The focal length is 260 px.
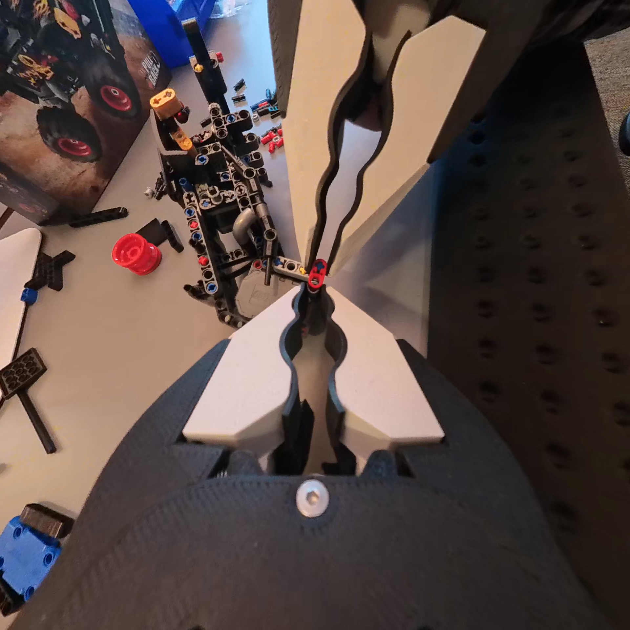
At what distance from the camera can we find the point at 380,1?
0.331 ft

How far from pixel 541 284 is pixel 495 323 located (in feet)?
0.104

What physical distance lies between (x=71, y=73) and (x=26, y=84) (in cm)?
5.0

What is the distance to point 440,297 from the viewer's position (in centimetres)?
15.6

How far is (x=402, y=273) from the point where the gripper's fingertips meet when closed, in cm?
6.8

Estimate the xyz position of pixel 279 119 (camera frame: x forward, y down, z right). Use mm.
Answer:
(283, -209, -38)

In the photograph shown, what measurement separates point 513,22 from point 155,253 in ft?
0.849

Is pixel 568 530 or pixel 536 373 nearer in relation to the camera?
pixel 568 530

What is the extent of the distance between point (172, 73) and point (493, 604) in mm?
577

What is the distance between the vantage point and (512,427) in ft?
0.385

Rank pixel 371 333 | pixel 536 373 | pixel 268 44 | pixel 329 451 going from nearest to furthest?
pixel 371 333 → pixel 536 373 → pixel 329 451 → pixel 268 44

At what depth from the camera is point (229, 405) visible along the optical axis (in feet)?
0.233

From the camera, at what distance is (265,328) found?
100 millimetres

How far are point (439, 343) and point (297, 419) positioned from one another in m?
0.101

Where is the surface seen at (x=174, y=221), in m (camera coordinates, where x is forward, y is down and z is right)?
(0.257, -0.091, -0.137)

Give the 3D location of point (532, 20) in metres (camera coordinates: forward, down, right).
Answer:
(0.086, -0.096, 0.070)

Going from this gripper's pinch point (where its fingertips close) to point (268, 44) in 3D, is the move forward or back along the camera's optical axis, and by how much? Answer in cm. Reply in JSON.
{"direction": "forward", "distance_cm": 20.0}

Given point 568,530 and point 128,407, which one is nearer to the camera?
point 568,530

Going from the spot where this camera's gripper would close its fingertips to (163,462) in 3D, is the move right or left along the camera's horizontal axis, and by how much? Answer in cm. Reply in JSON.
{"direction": "left", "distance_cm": 3.4}

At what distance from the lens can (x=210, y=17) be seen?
1.411 ft

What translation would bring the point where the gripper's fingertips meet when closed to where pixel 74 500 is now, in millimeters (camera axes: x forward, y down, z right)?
(21, 136, -157)

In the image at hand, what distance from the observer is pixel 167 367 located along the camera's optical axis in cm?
19.6

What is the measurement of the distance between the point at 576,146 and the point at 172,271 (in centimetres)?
30.2

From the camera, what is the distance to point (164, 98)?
0.501 ft

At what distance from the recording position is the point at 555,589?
0.138 feet

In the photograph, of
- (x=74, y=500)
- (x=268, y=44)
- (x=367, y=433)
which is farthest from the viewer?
(x=268, y=44)

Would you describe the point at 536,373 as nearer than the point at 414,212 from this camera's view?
Yes
